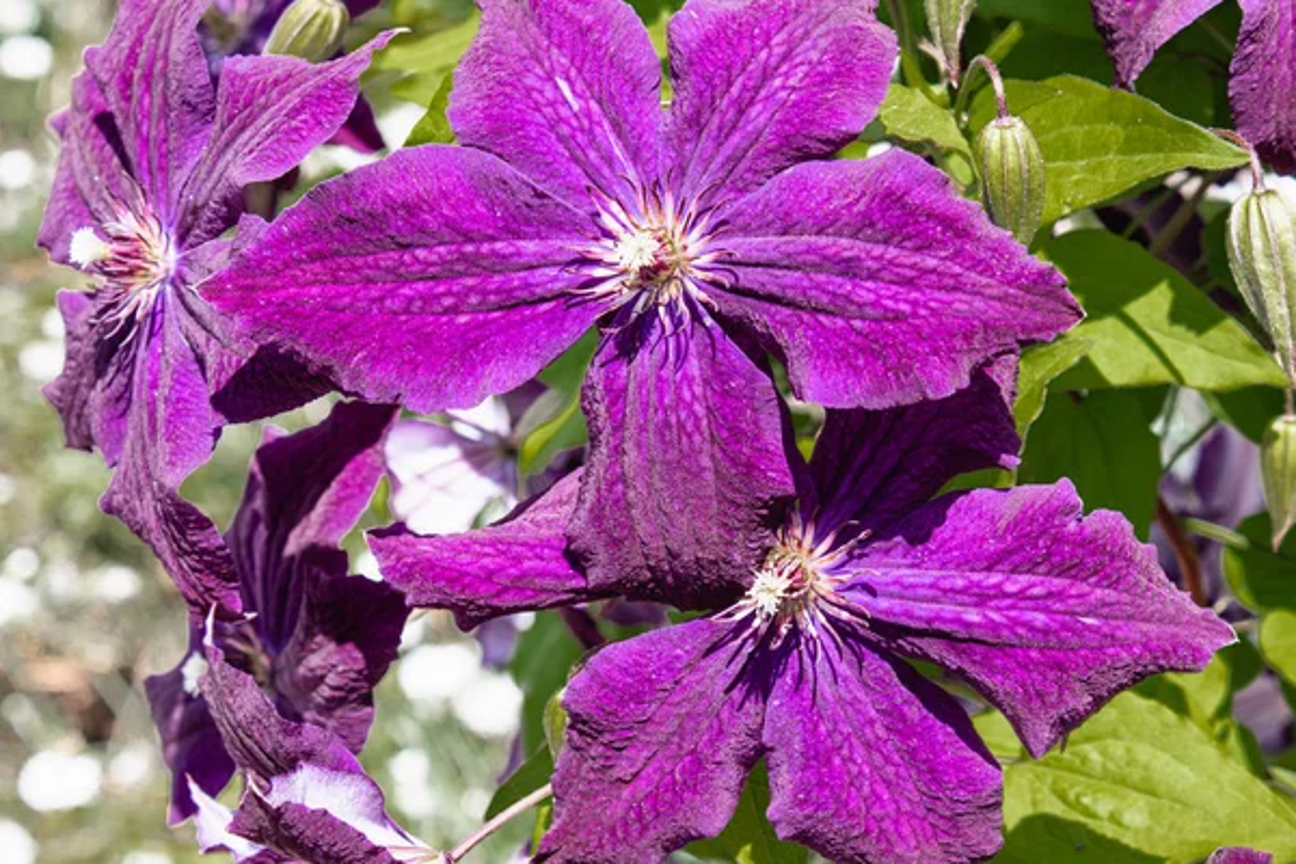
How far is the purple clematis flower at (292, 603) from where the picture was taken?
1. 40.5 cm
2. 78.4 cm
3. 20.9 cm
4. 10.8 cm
1.
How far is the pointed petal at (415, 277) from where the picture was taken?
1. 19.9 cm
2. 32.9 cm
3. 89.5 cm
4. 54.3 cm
2.
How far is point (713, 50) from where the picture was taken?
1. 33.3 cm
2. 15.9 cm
1.
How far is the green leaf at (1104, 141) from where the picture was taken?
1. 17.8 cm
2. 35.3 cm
2.
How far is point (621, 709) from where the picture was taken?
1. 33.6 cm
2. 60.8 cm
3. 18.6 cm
1.
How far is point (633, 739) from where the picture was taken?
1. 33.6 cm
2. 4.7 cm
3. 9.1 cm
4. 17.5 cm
1.
